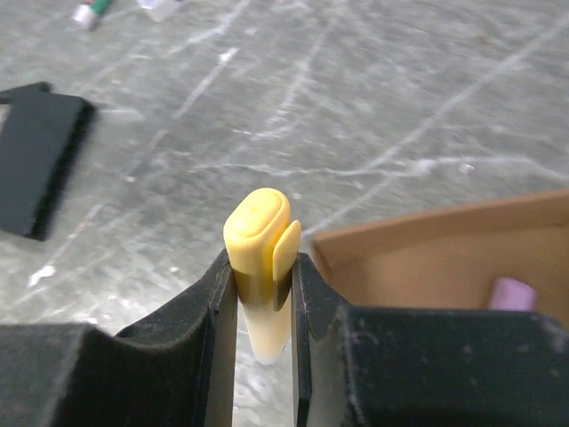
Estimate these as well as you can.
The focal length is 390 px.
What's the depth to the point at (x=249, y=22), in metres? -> Depth: 0.412 metres.
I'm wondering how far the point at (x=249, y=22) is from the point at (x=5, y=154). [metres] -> Looks like 0.303 metres.
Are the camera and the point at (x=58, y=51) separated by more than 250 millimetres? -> Yes.
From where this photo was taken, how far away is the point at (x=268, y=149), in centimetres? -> It's roughly 36.4 centimetres from the lens.
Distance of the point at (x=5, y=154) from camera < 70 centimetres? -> Yes.
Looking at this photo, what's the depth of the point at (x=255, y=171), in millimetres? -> Around 361 millimetres.
